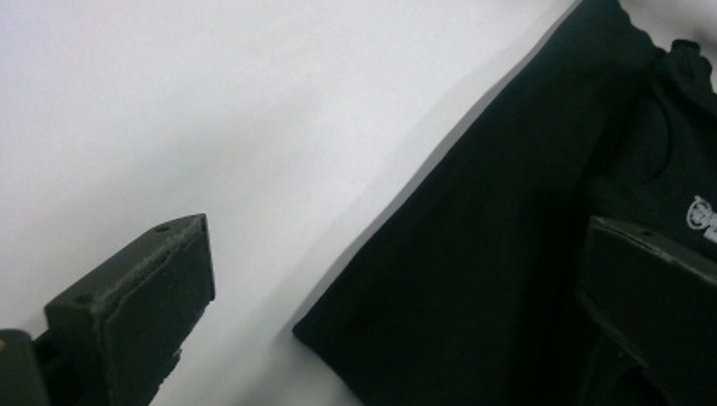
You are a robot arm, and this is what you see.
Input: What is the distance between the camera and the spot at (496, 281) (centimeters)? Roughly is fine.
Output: 16 cm
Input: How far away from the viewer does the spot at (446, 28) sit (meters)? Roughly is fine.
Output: 0.24 m
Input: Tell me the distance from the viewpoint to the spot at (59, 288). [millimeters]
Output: 121 mm
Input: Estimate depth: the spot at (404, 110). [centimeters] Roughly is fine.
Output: 20 cm
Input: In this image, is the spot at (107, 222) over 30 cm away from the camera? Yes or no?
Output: No
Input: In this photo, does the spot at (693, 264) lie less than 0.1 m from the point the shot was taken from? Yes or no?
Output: Yes
